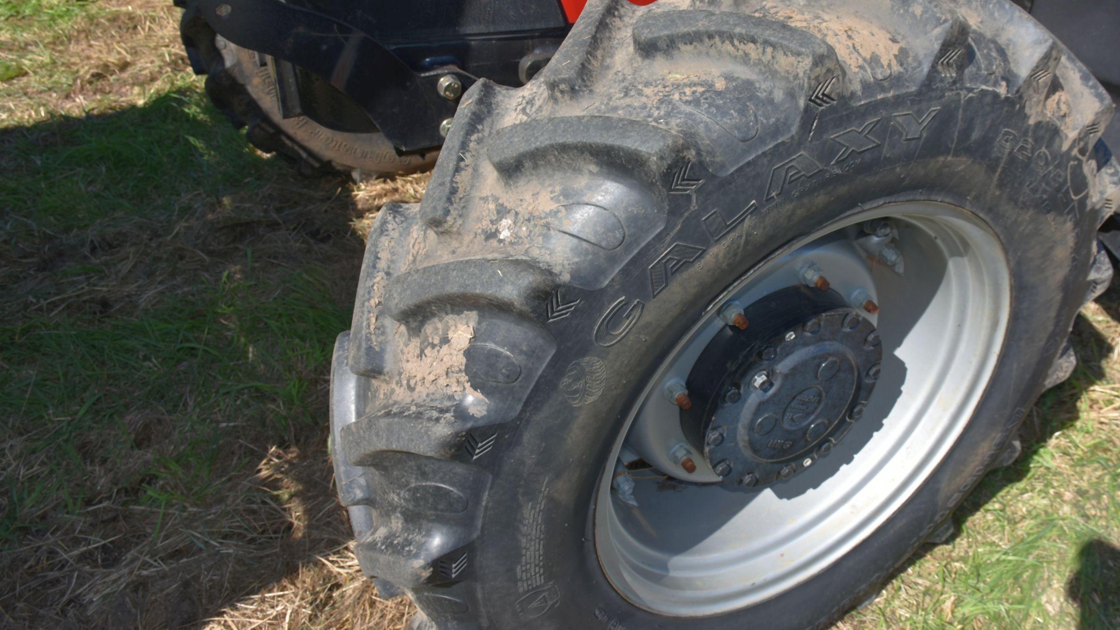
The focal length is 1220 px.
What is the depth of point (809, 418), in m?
1.610
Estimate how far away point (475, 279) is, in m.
1.293
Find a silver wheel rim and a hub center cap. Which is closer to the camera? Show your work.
Silver wheel rim: at (827, 491), depth ≈ 175.8 cm
Hub center cap: at (786, 390), depth ≈ 157.1 cm
Depths: 157.1 < 175.8
Answer: hub center cap
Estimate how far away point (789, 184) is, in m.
1.344
